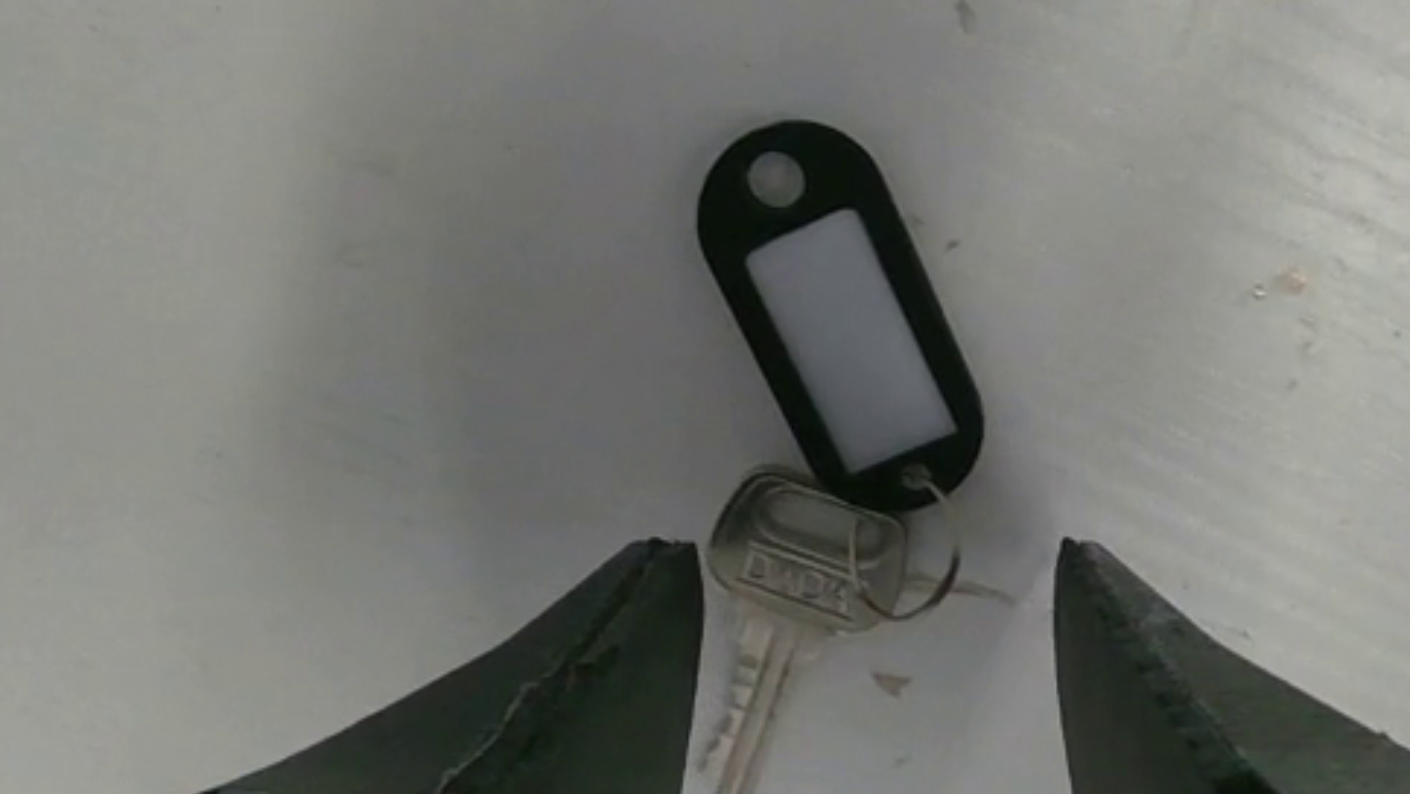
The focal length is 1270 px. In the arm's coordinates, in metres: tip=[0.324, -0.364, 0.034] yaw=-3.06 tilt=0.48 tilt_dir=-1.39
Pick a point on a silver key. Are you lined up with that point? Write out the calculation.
Silver key: at (804, 547)
Where the gripper would land: (877, 532)
Gap right in the picture ≈ -0.009 m
Gap up in the picture ≈ -0.002 m
Picture right, in the arm's axes = (cos(yaw), sin(yaw)) = (cos(-3.06), sin(-3.06)) = (-0.997, -0.082)
Picture up, in the arm's axes = (-sin(yaw), cos(yaw)) = (0.082, -0.997)
Move = gap right · picture right + gap up · picture up = -0.009 · (-0.997, -0.082) + (-0.002) · (0.082, -0.997) = (0.009, 0.003) m
Target = tip + move = (0.324, -0.364) + (0.009, 0.003) = (0.333, -0.361) m
Distance to move = √(0.009² + 0.003²) = 0.009 m
Lined up (within 0.02 m)? 0.009 < 0.02, so yes
